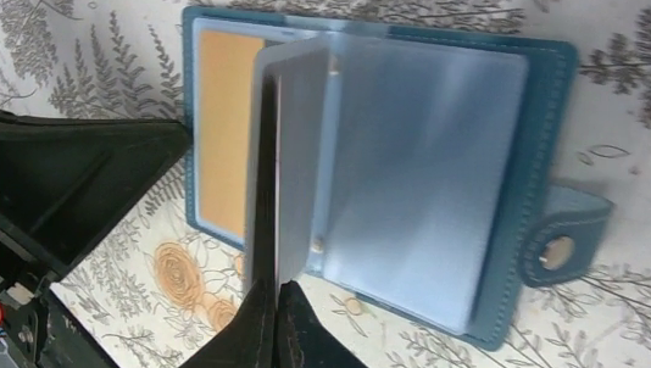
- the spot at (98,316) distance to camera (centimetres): 34.4
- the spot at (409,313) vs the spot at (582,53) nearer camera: spot at (582,53)
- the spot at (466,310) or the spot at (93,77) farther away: spot at (93,77)
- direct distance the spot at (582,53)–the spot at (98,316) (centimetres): 32.1
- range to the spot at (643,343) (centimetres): 16.2
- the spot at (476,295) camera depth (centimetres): 17.9
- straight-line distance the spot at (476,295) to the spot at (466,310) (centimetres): 0.7
